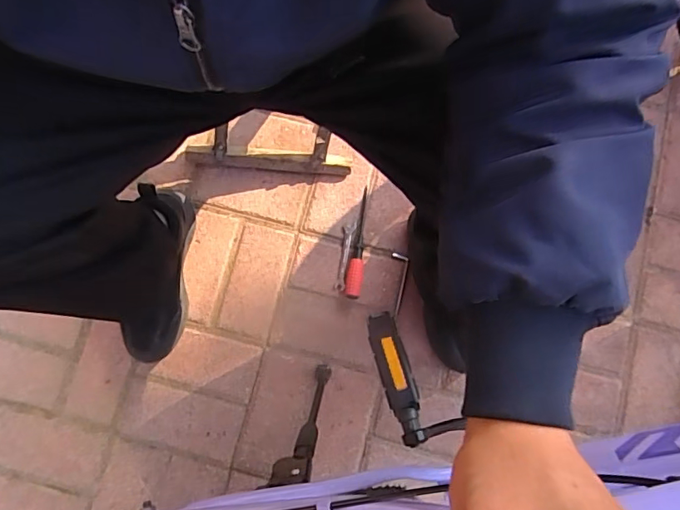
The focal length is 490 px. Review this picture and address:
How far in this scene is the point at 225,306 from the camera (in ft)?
2.746

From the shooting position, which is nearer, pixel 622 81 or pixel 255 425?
pixel 622 81

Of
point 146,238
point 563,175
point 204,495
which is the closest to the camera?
point 563,175

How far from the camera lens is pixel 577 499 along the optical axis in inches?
8.15

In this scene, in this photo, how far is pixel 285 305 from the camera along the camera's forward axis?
32.91 inches

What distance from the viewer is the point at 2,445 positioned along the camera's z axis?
0.796 metres

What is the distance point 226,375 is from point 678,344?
769 millimetres

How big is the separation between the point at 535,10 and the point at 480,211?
0.345ft

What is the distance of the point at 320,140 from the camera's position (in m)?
0.814

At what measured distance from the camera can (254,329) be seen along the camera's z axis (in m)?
0.831

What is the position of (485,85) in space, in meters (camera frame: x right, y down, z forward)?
(0.083, -0.097, 0.279)

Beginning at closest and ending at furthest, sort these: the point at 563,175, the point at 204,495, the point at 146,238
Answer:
the point at 563,175, the point at 146,238, the point at 204,495

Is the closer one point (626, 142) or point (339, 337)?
point (626, 142)

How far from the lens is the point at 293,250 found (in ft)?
2.789

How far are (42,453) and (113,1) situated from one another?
801mm

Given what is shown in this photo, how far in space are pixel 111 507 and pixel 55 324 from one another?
12.11 inches

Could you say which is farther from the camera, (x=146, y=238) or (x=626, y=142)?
(x=146, y=238)

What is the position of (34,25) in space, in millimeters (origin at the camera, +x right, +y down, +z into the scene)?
(-157, -118, 255)

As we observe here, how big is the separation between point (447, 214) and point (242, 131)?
63.6 centimetres

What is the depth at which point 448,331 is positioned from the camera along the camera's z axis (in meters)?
0.785

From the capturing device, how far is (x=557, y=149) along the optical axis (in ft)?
0.833

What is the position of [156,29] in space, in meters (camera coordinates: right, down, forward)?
(-0.094, -0.116, 0.255)

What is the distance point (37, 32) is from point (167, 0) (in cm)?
7.8
